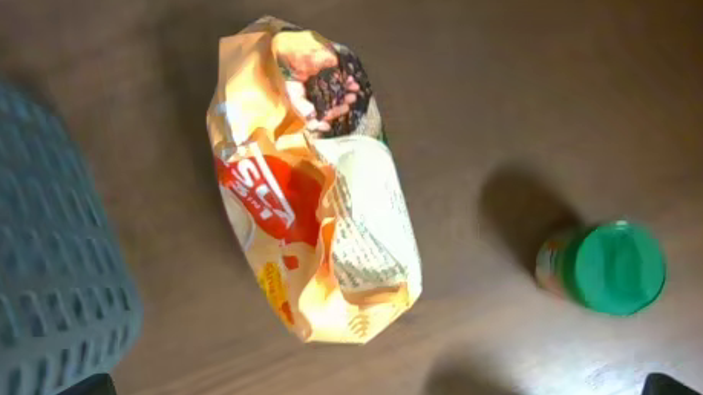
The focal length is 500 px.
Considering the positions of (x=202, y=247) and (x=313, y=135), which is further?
(x=202, y=247)

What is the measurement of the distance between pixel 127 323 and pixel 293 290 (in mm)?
174

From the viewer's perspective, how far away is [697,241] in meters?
0.406

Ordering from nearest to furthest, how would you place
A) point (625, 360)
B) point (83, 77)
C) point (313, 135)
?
point (313, 135)
point (625, 360)
point (83, 77)

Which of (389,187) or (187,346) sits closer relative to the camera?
(389,187)

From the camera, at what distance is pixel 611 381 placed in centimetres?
39.7

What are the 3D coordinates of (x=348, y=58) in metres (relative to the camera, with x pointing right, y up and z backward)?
(-0.001, 0.084, -0.308)

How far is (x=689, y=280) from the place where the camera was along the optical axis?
1.321ft

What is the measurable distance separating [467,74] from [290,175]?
217 mm

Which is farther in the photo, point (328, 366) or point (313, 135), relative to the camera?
point (328, 366)

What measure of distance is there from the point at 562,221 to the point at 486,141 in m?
0.094

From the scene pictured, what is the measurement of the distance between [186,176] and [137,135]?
5.5 centimetres

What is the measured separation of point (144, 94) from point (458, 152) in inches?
10.64

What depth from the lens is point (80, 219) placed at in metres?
0.349

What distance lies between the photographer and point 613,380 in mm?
397

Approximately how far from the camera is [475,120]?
1.387ft

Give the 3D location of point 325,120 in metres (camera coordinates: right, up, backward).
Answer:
(-0.015, 0.046, -0.302)

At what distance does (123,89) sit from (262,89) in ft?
0.701

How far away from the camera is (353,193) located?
0.291 m

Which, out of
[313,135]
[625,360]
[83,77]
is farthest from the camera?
[83,77]

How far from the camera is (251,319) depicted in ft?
1.353

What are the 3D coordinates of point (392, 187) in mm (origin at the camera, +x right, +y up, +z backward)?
(26, 6, -310)

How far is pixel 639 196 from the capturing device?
1.350ft
